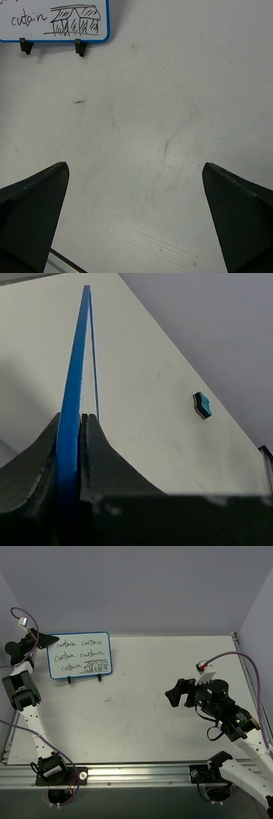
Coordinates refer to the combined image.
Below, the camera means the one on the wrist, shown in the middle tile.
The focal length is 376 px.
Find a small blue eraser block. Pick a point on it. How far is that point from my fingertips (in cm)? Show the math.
Where the fingertips would meet: pixel (76, 422), depth ≈ 14.9 cm
Small blue eraser block: pixel (202, 405), depth ≈ 86.5 cm
Ahead = object depth - fingertip depth = 86.5 - 14.9 = 71.6 cm
Right of the fingertips ≈ 26.6 cm
Down from the fingertips ≈ 4.5 cm
Straight-line distance = √(ahead² + right² + down²) = √(71.6² + 26.6² + 4.5²) = 76.5 cm
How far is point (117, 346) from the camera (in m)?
0.728
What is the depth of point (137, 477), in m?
0.086
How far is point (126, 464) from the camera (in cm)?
9.4
